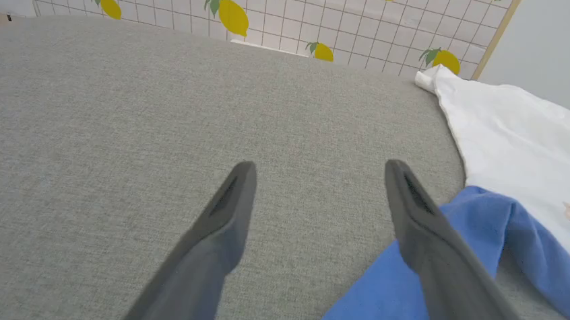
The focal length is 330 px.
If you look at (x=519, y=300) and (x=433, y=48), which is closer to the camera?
(x=519, y=300)

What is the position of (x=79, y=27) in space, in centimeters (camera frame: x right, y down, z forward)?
(-22.7, -14.7, 37.0)

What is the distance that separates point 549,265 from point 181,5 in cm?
93.2

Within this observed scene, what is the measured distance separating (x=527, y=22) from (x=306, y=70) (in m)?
0.925

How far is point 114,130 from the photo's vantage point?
0.238m

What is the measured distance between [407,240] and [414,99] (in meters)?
0.299

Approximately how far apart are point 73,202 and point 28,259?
36 millimetres

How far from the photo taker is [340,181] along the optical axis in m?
0.228

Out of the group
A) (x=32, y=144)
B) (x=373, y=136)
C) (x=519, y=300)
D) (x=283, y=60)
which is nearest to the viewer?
(x=519, y=300)

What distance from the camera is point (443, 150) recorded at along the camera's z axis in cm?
27.3

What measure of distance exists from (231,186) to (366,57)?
86.2 cm

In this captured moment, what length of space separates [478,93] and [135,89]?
0.351m

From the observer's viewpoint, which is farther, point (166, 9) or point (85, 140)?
point (166, 9)

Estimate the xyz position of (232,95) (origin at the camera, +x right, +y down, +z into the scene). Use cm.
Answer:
(-4.6, -5.7, 29.0)

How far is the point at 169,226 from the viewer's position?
0.188 metres

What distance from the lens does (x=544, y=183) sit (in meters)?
0.255

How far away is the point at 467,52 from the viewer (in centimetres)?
81.7

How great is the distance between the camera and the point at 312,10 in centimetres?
81.7

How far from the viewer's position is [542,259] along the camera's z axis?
0.174 metres

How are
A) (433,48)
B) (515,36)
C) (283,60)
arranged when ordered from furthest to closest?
1. (515,36)
2. (433,48)
3. (283,60)

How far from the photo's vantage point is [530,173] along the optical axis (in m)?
0.264

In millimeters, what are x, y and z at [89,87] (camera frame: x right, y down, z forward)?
(-159, -60, 273)

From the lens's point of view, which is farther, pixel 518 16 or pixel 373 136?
pixel 518 16
